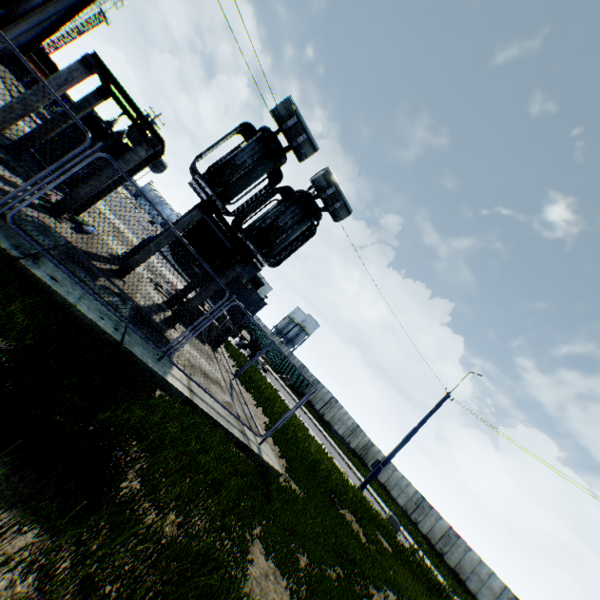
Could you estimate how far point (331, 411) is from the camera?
40.1 m

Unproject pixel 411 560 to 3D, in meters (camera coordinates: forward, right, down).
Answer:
(10.71, 3.93, 9.20)

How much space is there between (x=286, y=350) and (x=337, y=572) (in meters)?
47.5

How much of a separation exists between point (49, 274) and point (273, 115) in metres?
7.56

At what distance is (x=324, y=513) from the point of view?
8.28 metres

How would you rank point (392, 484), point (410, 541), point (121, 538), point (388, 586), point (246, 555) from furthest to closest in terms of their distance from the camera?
point (392, 484), point (410, 541), point (388, 586), point (246, 555), point (121, 538)

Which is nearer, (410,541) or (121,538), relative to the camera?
(121,538)

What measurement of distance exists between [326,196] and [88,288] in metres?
7.59

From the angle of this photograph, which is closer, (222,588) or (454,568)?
(222,588)

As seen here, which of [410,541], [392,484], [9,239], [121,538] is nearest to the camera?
[121,538]

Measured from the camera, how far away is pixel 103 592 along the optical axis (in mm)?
2275

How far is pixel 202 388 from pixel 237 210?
6.98m

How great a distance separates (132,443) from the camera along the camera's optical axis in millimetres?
4080

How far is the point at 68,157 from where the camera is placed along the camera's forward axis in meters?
5.27

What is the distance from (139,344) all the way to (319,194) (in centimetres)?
748

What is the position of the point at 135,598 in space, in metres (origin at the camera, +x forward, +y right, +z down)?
(2.34, -1.27, 2.30)

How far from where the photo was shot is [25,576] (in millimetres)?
2094

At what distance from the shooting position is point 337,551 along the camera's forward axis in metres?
6.81

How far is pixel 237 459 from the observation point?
248 inches

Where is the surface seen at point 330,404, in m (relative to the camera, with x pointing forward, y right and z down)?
(39.77, 3.96, 13.67)

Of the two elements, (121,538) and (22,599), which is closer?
(22,599)

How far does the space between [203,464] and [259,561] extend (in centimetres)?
161

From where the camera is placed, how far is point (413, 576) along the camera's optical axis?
33.3 ft
